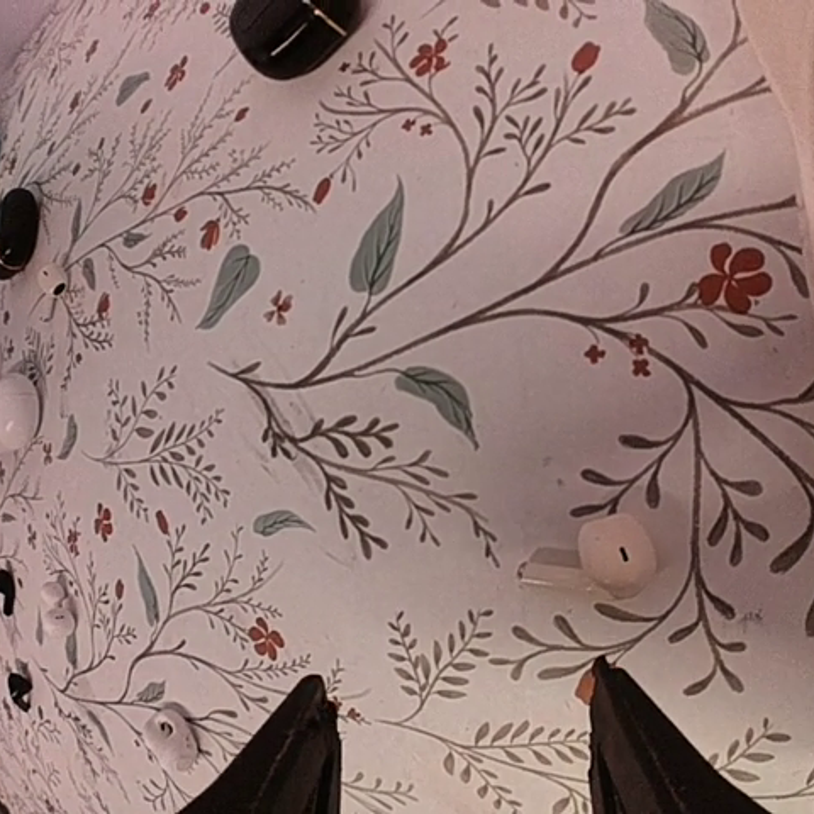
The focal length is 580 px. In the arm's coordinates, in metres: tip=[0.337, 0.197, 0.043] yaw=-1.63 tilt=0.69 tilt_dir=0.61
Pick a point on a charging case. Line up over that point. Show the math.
Charging case: at (285, 38)
Where the gripper would land: (533, 640)
Offset right in the picture ≈ -0.065 m
Offset up in the picture ≈ 0.172 m
Picture right, in the arm's axes = (cos(yaw), sin(yaw)) = (cos(-1.63), sin(-1.63)) = (-0.059, -0.998)
Picture up, in the arm's axes = (-sin(yaw), cos(yaw)) = (0.998, -0.059)
Move = offset right · picture right + offset up · picture up = -0.065 · (-0.059, -0.998) + 0.172 · (0.998, -0.059) = (0.175, 0.055) m
New position = tip + move = (0.337, 0.197) + (0.175, 0.055) = (0.512, 0.252) m
Distance to move = √(0.175² + 0.055²) = 0.183 m
Lined up already (within 0.02 m)? 0.183 ≥ 0.02, so no
